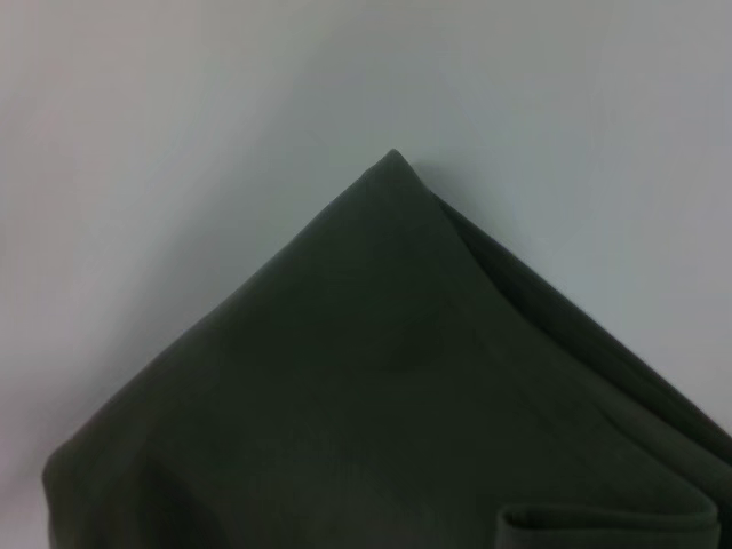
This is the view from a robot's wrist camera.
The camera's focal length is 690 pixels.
The spot at (588, 174): less than 20 in from camera? Reply YES or NO. YES.
Estimate the distance that separates the spot at (575, 141) and the spot at (157, 283). About 8.2 in.
Is the spot at (575, 141) less than 20 in away from where the picture was taken? Reply YES or NO. YES.
